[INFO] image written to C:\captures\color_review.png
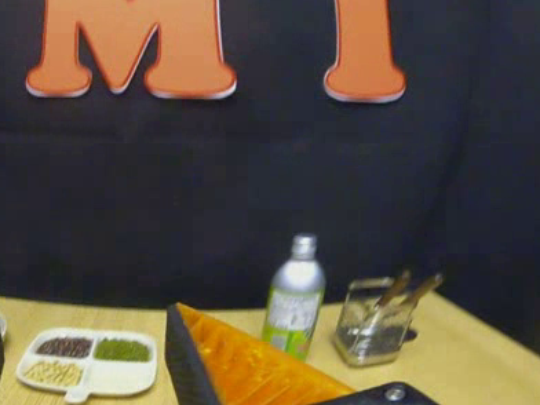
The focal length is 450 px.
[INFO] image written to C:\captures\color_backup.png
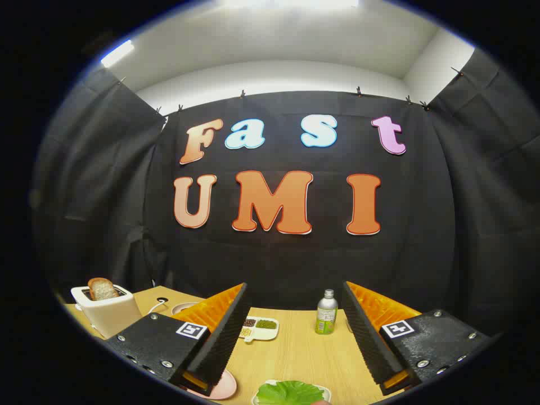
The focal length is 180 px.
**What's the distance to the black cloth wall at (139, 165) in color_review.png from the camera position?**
74.0 cm

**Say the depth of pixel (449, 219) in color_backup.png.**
59.1 cm

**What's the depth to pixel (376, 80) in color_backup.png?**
97.7 cm

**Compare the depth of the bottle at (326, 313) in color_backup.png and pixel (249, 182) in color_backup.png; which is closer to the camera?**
the bottle at (326, 313) in color_backup.png

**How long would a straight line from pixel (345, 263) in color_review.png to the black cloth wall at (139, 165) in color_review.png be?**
41.9 cm

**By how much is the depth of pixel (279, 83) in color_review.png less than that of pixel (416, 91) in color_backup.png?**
11.5 cm

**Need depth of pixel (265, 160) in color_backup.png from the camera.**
90.9 cm

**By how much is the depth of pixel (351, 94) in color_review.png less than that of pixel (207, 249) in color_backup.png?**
12.3 cm

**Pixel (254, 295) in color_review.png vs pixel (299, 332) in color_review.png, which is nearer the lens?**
pixel (299, 332) in color_review.png

